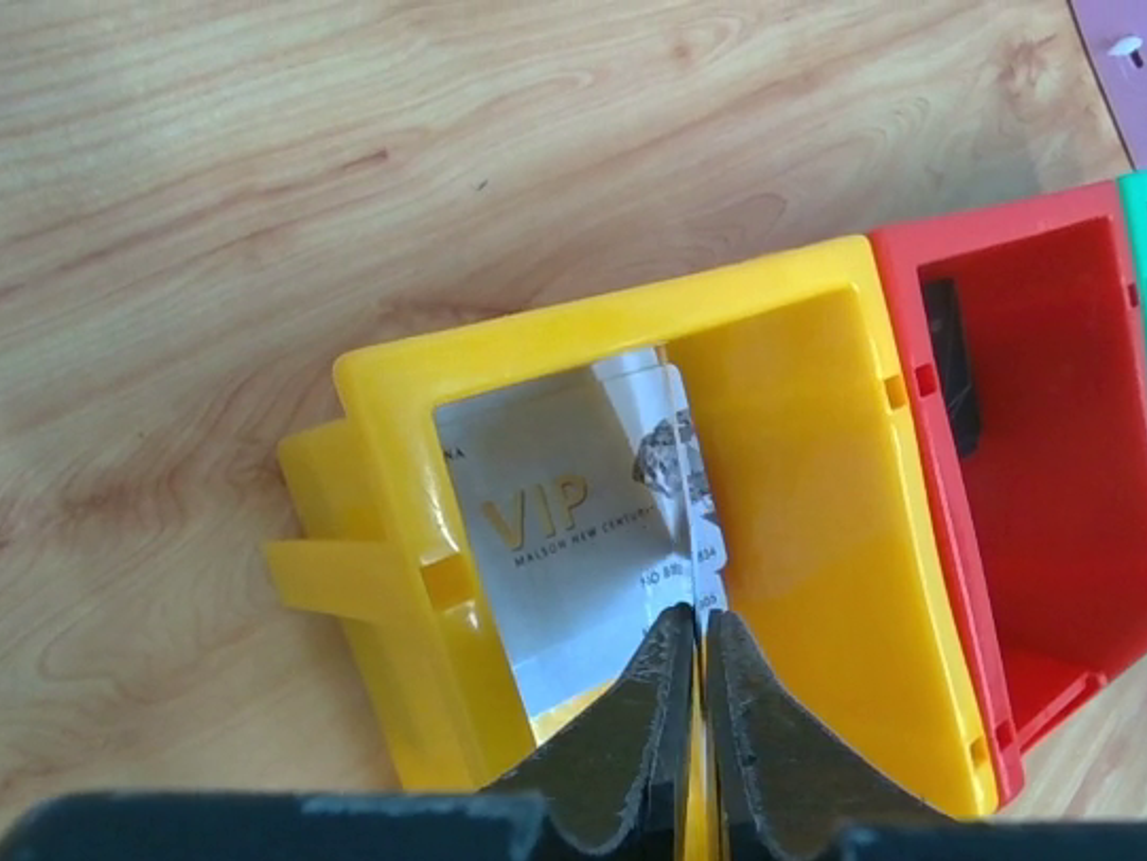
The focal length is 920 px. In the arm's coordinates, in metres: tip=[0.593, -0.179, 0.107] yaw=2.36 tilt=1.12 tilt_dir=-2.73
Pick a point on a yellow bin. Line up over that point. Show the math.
Yellow bin: at (389, 520)
Where the gripper would land: (515, 619)
Error right in the image: about -0.047 m
Error up in the image: about 0.015 m
Image right, in the arm's axes = (cos(yaw), sin(yaw)) = (cos(2.36), sin(2.36)) = (-0.710, 0.704)
Image up, in the arm's axes = (-sin(yaw), cos(yaw)) = (-0.704, -0.710)
Move = error right * image right + error up * image up = -0.047 * (-0.710, 0.704) + 0.015 * (-0.704, -0.710) = (0.023, -0.044) m
New position = tip + move = (0.593, -0.179) + (0.023, -0.044) = (0.616, -0.223) m
Length of the move = sqrt(0.023^2 + (-0.044)^2) = 0.050 m
Already lined up (within 0.02 m)? 0.050 >= 0.02, so no
